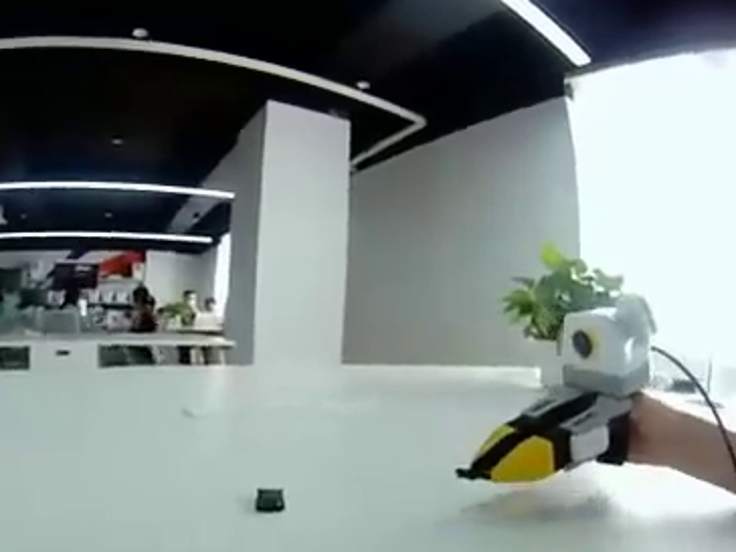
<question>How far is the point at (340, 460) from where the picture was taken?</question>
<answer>0.35 m</answer>
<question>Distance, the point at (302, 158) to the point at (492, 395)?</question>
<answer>2.68 m</answer>
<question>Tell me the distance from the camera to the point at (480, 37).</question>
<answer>2.38 m</answer>
